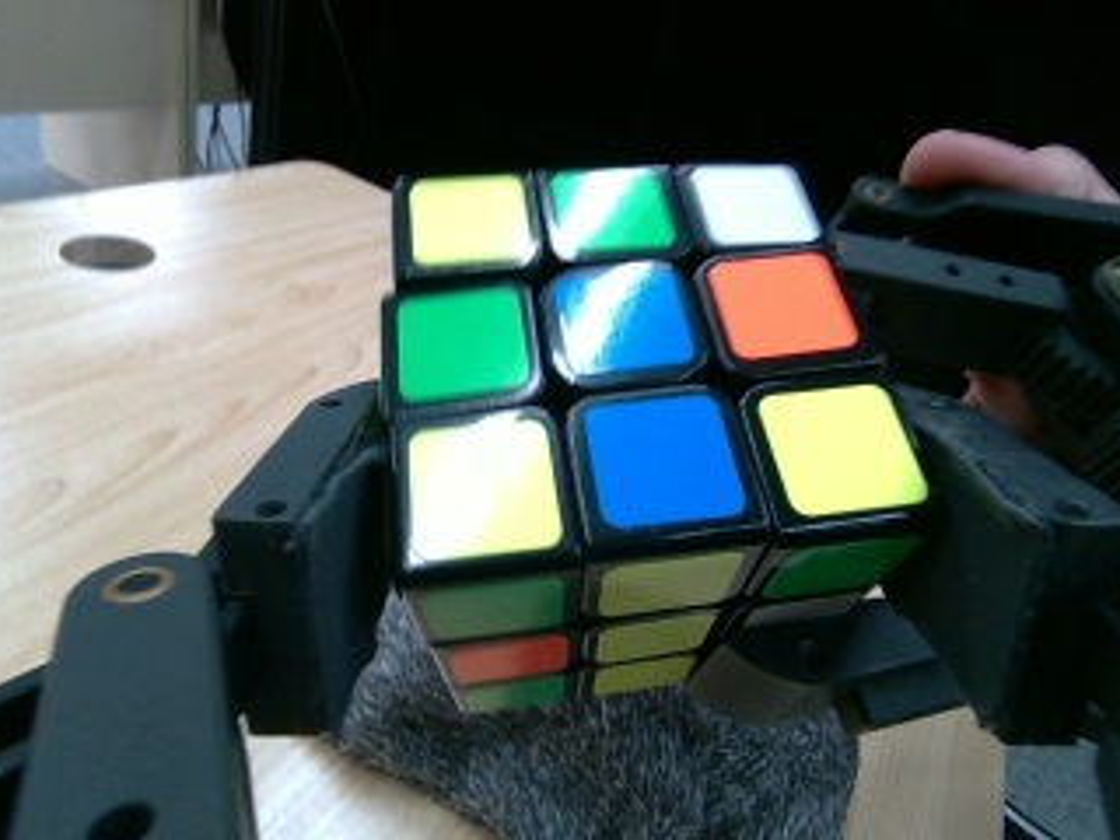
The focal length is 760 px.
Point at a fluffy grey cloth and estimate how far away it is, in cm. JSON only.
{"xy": [628, 764], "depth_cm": 20.9}
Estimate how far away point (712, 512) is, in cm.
7.5
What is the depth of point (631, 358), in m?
0.084
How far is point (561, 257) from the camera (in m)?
0.092
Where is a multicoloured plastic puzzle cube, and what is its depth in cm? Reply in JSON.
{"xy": [659, 477], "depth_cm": 7.7}
